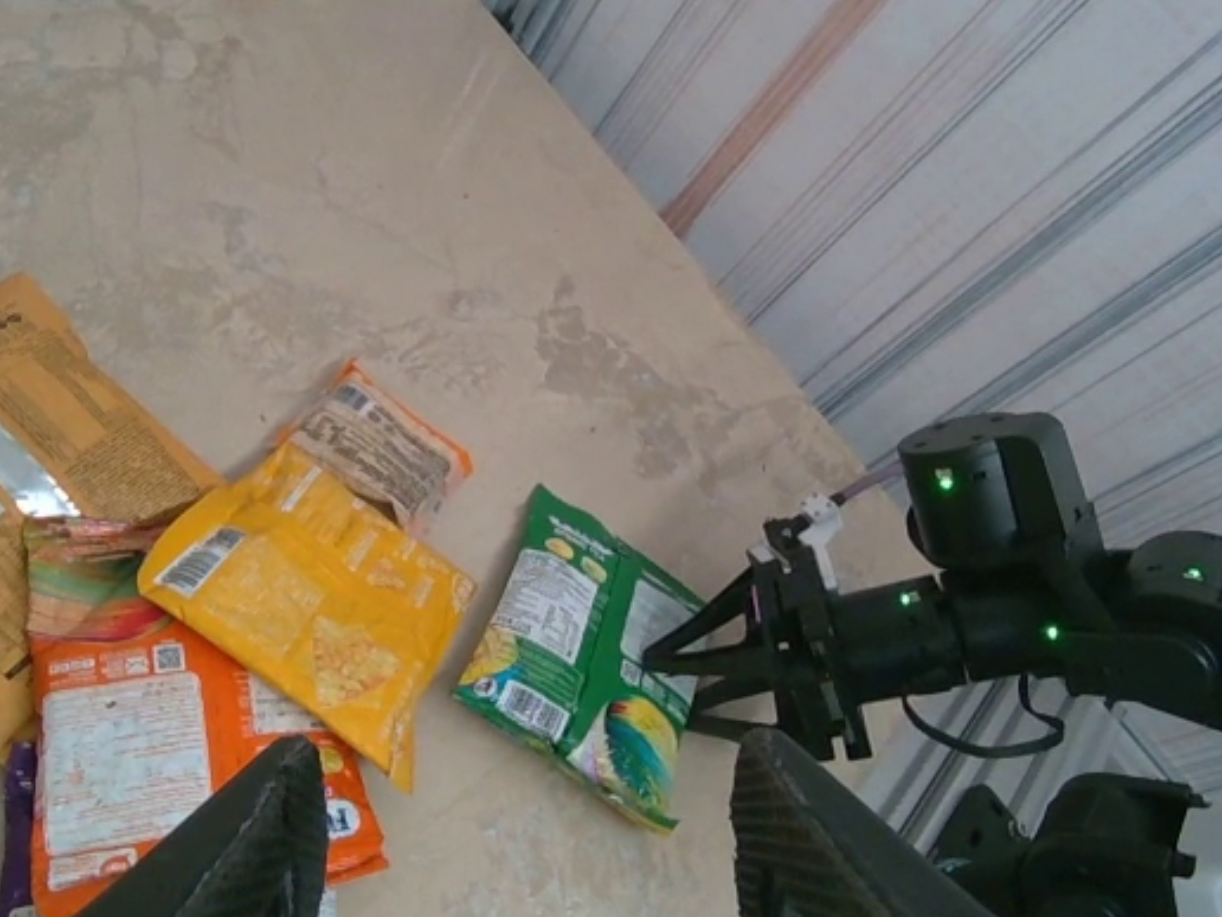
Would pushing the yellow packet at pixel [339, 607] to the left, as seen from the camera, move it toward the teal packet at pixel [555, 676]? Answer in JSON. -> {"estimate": "no"}
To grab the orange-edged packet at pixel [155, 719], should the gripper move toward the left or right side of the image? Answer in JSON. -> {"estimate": "left"}
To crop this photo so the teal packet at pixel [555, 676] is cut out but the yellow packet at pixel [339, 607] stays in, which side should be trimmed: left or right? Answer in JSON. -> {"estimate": "right"}
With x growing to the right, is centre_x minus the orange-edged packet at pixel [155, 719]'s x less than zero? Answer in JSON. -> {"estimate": "no"}
